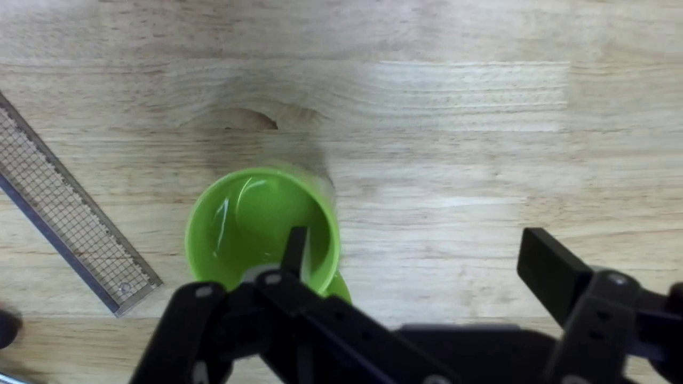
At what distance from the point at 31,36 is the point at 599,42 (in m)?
0.41

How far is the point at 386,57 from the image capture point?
28.9 cm

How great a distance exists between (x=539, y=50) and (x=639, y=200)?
0.14 metres

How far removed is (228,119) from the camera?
29.6cm

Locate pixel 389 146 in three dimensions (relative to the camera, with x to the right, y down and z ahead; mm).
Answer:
(35, -37, 301)

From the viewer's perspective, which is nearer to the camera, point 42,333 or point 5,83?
point 5,83

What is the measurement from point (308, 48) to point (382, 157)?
0.318 feet

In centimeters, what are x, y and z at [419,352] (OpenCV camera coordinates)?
(1.5, 3.1, 7.7)

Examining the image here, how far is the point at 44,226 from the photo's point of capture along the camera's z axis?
30.6 centimetres

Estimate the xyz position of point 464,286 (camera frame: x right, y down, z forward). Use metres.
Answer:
(0.099, 0.076, 0.322)

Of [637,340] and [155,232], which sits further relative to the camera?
[155,232]

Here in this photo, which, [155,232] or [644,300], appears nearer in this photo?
[644,300]

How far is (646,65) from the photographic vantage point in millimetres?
293

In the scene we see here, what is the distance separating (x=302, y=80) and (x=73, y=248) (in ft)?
0.73

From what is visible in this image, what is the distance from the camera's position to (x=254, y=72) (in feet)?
0.95

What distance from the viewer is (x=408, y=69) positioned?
29.1cm

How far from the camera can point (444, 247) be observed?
315 mm

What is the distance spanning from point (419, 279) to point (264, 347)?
222mm

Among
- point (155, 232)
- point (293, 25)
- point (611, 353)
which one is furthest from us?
point (155, 232)

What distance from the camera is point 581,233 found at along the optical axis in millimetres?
315

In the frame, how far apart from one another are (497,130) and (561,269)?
0.19 m

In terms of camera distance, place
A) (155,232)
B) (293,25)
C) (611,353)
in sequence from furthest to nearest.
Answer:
(155,232) → (293,25) → (611,353)

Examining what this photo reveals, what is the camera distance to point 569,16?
0.29 metres
